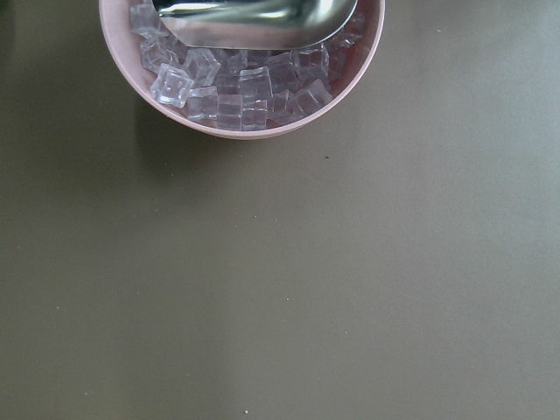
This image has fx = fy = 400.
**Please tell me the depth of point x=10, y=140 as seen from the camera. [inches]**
14.2 in

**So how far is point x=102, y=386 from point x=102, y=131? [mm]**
222 mm

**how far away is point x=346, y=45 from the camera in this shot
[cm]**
32.7 cm

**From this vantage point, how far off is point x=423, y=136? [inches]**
14.7 in

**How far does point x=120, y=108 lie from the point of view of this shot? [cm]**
36.7 cm

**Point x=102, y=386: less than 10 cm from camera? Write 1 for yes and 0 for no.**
0

